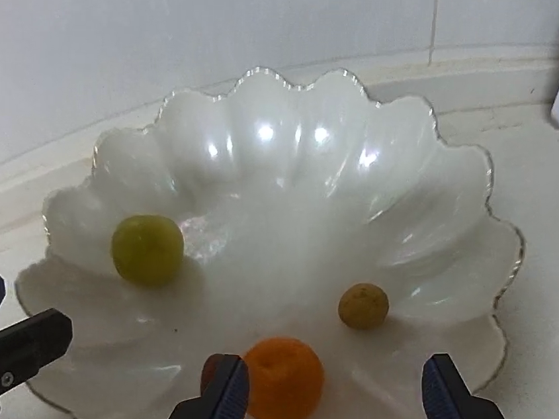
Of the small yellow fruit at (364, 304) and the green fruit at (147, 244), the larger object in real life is the green fruit.
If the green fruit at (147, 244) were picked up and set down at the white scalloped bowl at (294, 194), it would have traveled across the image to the right.
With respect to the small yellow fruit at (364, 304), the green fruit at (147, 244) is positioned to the left in the frame.
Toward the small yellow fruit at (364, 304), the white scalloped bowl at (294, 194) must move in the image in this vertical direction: down.
